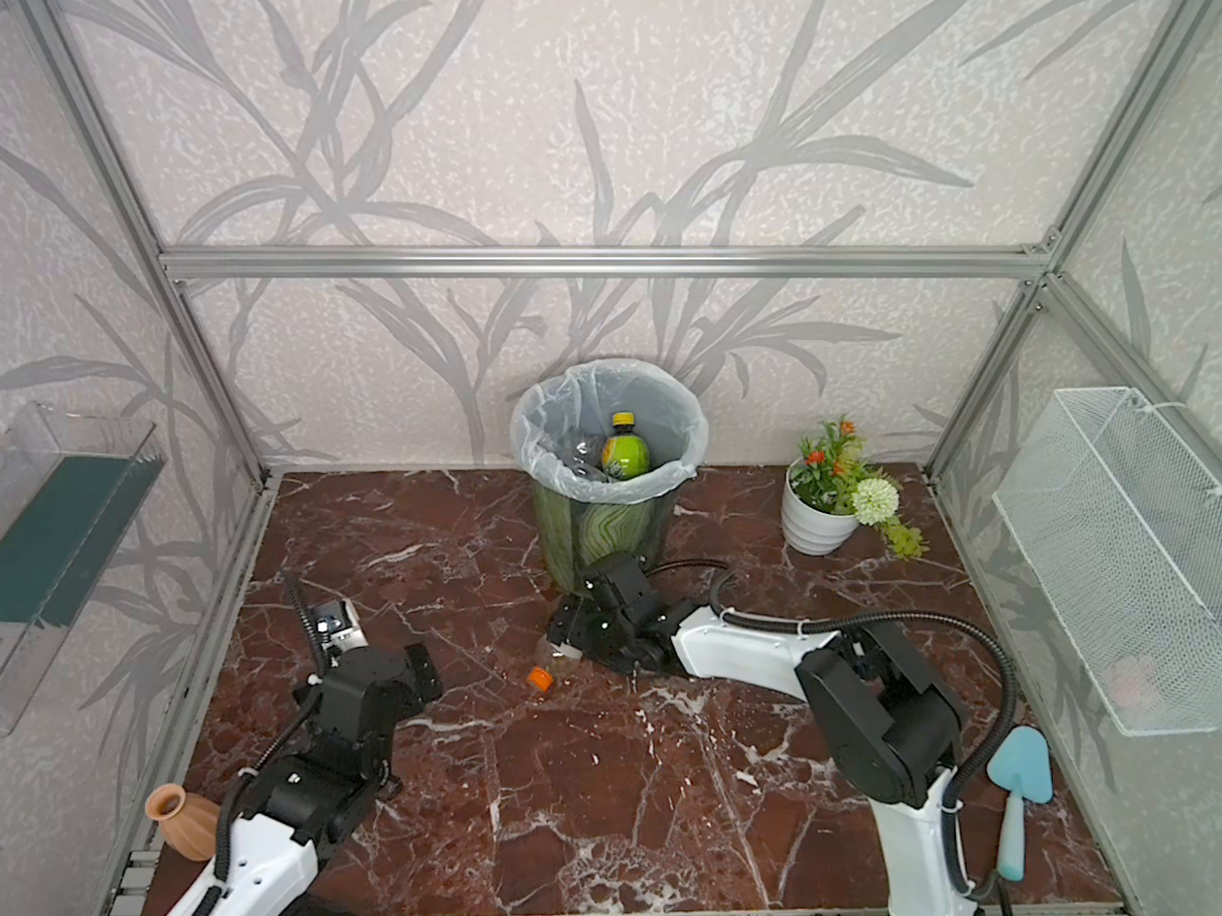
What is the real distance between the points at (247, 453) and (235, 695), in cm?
44.7
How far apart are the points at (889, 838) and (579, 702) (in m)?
0.437
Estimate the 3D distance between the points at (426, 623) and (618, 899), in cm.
45.2
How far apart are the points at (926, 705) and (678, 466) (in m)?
0.403
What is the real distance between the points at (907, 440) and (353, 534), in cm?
94.8
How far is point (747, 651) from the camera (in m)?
0.634
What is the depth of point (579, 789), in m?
0.885
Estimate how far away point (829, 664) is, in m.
0.549
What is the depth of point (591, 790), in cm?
88.5
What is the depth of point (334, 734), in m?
0.599
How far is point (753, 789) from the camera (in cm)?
88.6
